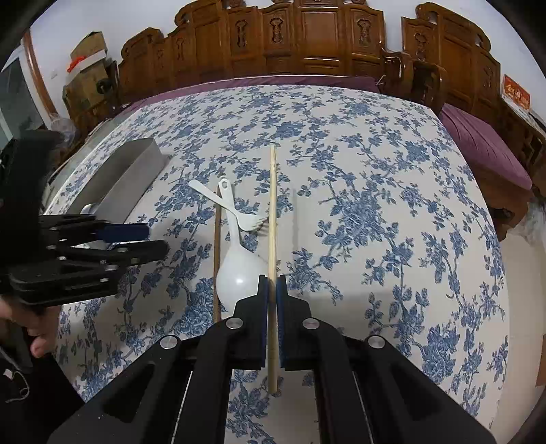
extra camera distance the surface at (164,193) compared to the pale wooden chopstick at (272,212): 13 cm
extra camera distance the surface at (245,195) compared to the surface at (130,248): 12 cm
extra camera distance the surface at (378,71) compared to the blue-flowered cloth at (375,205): 54 cm
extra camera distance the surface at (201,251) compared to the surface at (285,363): 16 cm
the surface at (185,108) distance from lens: 50 cm
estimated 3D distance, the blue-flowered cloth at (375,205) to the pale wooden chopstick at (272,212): 14 cm
